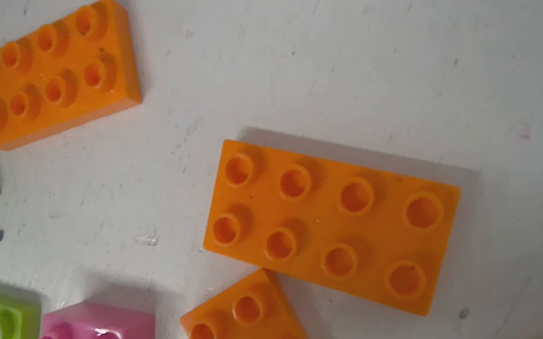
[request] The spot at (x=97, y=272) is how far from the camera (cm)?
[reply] It's 12.5 cm away.
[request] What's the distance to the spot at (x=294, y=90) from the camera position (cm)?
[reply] Depth: 12.0 cm.
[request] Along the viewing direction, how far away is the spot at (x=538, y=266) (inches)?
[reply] It's 4.2 in away.
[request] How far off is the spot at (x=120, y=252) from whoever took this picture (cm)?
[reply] The spot at (x=120, y=252) sits about 12.4 cm away.
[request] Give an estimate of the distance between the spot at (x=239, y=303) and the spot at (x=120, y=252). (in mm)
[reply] roughly 44 mm
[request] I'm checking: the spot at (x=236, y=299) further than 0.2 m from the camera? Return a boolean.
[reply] False
